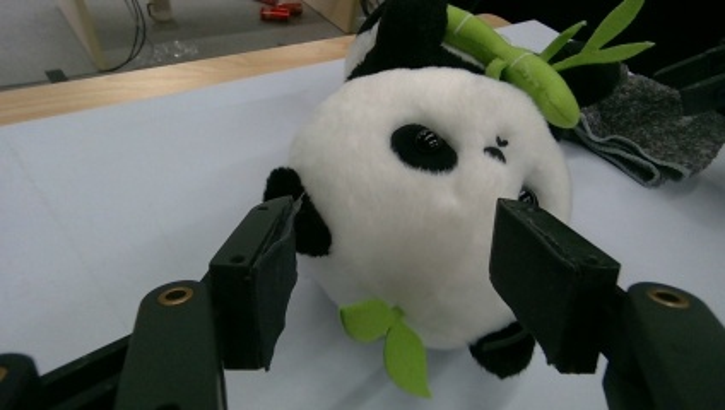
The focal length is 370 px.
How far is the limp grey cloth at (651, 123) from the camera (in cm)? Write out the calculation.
Physical size ≈ 8.0 cm
Endpoints: (624, 169), (672, 91)
Size in the image = √((672 - 624)² + (169 - 91)²) = 92 px
Depth = focal length × physical size / size in the image = 370 × 8.0 / 92 = 32.2 cm
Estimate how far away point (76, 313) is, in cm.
16.9
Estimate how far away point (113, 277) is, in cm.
18.4
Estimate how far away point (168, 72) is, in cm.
33.2
